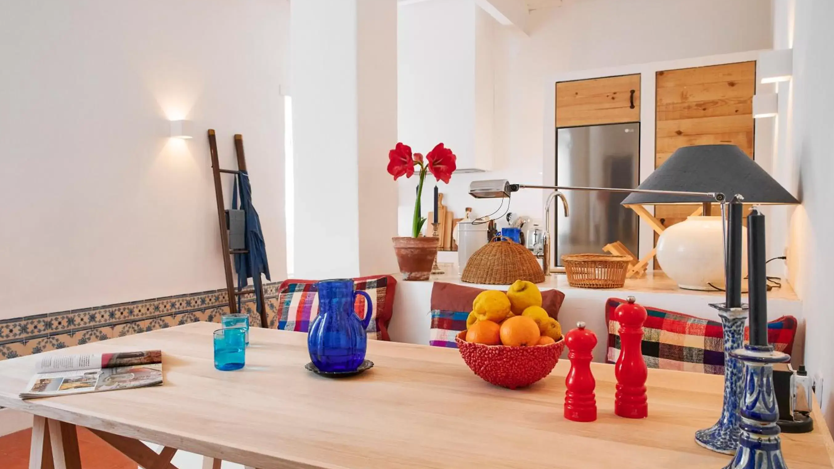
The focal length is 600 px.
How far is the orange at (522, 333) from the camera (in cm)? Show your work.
Edge pixels: (499, 331), (540, 331)
Physical size: about 8.7 cm
Size in the image = 540 - 499 = 41 px
Depth = focal length * physical size / size in the image = 600 * 8.7 / 41 = 127.3 cm
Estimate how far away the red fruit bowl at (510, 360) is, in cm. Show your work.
Edge pixels: (455, 342), (562, 351)
Physical size: about 23.5 cm
Size in the image = sqrt((562 - 455)^2 + (351 - 342)^2) = 107 px
Depth = focal length * physical size / size in the image = 600 * 23.5 / 107 = 131.8 cm
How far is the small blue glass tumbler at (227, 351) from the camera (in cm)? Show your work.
Edge pixels: (229, 327), (229, 370)
Physical size: about 11.5 cm
Size in the image = 370 - 327 = 43 px
Depth = focal length * physical size / size in the image = 600 * 11.5 / 43 = 160.5 cm
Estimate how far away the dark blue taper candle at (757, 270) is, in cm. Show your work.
Edge pixels: (756, 210), (758, 347)
Physical size: about 18.8 cm
Size in the image = sqrt((758 - 756)^2 + (347 - 210)^2) = 137 px
Depth = focal length * physical size / size in the image = 600 * 18.8 / 137 = 82.3 cm
